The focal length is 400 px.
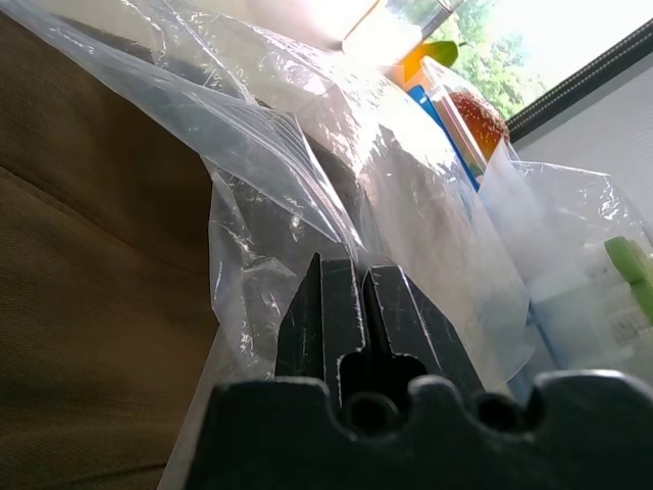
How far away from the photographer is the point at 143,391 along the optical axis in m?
0.119

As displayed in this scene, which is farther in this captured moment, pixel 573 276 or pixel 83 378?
pixel 573 276

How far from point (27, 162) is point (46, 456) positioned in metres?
0.083

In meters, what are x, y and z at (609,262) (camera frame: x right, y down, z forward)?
(0.163, 0.009, 0.226)

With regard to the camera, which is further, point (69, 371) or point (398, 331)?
point (69, 371)

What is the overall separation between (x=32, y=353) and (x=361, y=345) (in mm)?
89

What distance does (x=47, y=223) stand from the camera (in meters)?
0.118

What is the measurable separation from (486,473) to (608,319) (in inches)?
8.99

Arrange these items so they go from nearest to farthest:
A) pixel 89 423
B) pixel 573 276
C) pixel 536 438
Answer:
1. pixel 536 438
2. pixel 89 423
3. pixel 573 276

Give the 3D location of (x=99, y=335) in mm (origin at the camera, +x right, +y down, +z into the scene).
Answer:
(-65, 26, 118)

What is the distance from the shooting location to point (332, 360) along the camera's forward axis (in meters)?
0.064

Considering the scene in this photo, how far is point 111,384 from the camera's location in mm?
114

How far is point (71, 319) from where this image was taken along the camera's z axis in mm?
113

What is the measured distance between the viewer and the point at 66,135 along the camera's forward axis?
13.0cm

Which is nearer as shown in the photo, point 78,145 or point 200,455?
point 200,455

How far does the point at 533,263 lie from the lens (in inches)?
9.51

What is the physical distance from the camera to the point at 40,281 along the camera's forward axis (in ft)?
0.363

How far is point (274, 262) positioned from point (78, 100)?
0.087 meters

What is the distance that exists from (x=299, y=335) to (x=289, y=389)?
13 millimetres

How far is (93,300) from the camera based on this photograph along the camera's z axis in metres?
0.120

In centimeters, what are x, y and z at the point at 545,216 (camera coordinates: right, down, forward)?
(13.2, -1.7, 23.7)

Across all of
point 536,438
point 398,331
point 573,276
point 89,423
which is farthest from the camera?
point 573,276
